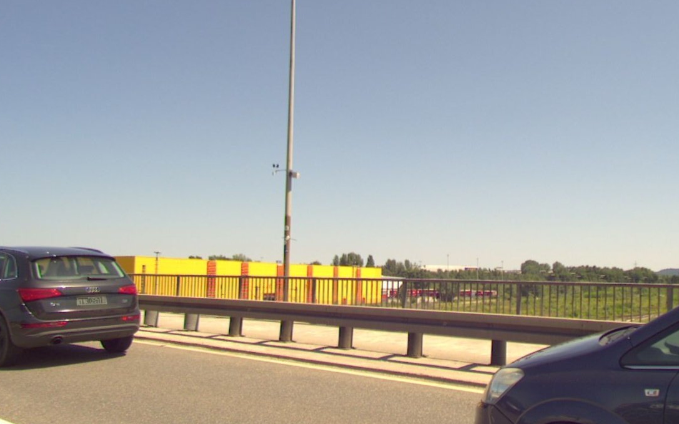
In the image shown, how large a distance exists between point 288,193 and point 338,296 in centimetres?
295

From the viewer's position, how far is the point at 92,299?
8494 millimetres

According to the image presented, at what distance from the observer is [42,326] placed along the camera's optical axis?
825cm

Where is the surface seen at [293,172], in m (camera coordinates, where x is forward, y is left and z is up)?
(15.19, 1.07, 0.91)

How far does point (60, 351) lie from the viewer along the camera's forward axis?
8.34m

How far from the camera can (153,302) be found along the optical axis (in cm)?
905

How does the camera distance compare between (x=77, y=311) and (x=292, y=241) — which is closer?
(x=77, y=311)

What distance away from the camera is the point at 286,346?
984cm

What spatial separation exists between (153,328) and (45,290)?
149cm

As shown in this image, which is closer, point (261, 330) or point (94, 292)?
point (94, 292)

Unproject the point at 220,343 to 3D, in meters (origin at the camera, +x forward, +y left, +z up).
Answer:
(10.53, 1.96, -2.12)

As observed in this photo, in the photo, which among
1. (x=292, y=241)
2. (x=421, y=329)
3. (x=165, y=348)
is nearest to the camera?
(x=421, y=329)

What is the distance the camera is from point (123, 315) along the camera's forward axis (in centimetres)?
873

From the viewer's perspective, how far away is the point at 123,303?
8759 mm

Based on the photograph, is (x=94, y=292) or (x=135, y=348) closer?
(x=94, y=292)

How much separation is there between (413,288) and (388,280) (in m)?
0.56

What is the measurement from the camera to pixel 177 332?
40.5ft

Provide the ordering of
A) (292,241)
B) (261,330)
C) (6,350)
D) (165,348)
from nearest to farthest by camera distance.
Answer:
(6,350) < (165,348) < (261,330) < (292,241)

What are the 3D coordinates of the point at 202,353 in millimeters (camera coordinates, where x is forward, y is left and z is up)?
(9880, 2108, -2152)

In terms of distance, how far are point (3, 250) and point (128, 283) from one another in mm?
2122

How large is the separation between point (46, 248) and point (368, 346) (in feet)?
15.9

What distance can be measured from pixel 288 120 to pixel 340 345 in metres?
7.12

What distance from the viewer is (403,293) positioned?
39.3 ft
